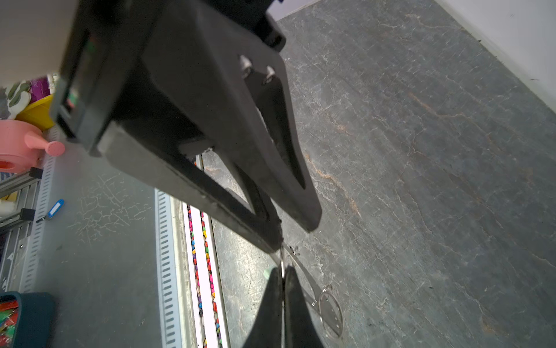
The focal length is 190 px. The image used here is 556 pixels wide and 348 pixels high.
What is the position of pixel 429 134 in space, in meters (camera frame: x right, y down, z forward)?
(0.304, -0.063, 0.398)

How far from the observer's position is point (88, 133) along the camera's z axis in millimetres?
72

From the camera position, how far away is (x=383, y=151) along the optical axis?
406 mm

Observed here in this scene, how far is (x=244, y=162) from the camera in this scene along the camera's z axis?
6.9cm

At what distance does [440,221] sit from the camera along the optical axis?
0.34m

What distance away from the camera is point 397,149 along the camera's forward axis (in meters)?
0.40

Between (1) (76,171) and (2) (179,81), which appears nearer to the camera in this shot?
(2) (179,81)

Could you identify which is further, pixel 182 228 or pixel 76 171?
pixel 76 171

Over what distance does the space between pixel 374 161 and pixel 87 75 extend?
1.397 ft

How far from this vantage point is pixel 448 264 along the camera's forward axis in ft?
1.05

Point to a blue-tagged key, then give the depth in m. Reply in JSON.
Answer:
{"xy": [56, 207], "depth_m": 0.533}

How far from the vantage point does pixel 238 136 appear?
2.53 inches

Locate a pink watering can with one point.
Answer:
[21,144]

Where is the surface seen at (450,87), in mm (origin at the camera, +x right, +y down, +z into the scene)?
(368, -162, 423)

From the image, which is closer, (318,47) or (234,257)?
(234,257)

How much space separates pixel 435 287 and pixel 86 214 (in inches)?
31.00

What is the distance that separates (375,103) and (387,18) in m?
0.26

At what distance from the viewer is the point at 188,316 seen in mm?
379

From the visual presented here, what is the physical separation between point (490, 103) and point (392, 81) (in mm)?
189
